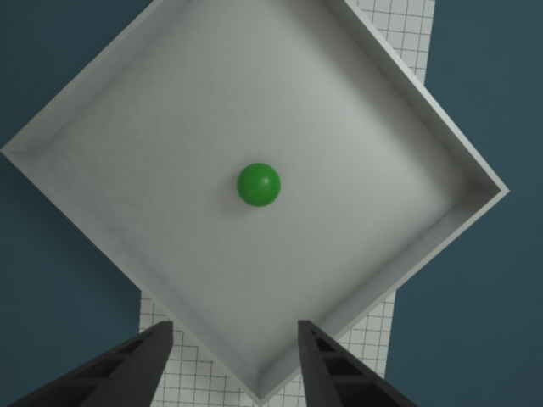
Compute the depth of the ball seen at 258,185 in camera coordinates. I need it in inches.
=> 13.0 inches
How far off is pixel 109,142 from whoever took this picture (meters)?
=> 0.360 meters
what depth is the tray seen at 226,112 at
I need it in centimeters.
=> 36.0 centimeters
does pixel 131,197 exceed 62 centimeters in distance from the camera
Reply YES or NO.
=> NO
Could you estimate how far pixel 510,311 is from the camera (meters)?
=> 0.398 meters
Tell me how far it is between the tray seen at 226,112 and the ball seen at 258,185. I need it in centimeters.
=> 8.1 centimeters
